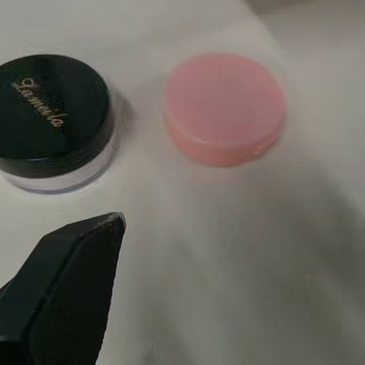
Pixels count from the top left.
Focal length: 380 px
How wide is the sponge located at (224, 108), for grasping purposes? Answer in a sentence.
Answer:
To fit around the sponge located at (224, 108), the fingers should spread 5.4 cm.
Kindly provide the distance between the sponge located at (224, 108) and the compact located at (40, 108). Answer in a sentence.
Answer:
distance from the sponge located at (224, 108) to the compact located at (40, 108) is roughly 7.6 cm
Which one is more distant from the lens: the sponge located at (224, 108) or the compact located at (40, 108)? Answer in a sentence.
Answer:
In this photo, of the sponge located at (224, 108) and the compact located at (40, 108), the more distant one is the sponge.
